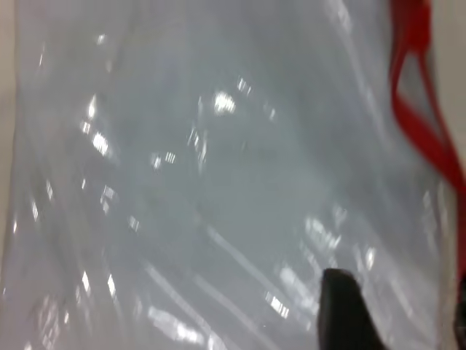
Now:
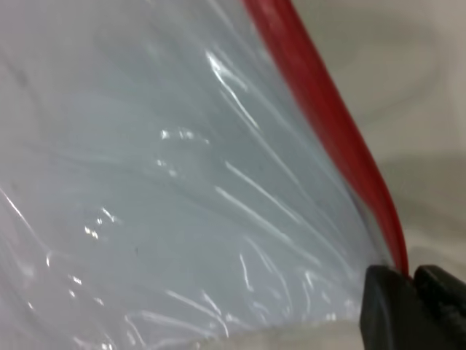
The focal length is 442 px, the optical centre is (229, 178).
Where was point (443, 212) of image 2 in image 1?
out of view
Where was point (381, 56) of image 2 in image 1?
out of view
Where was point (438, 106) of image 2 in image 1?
out of view
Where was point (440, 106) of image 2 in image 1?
out of view
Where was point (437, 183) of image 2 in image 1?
out of view
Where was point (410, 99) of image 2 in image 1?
out of view
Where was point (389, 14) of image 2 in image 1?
out of view
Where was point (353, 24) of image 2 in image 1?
out of view
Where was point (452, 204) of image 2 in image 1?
out of view
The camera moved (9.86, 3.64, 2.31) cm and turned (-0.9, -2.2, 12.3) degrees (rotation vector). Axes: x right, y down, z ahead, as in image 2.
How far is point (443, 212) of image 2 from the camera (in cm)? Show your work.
In image 1: out of view, so can't triangulate
Depth by eye ≈ 16.4 cm
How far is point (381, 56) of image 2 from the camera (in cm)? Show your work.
In image 1: out of view, so can't triangulate
Depth by eye ≈ 17.1 cm
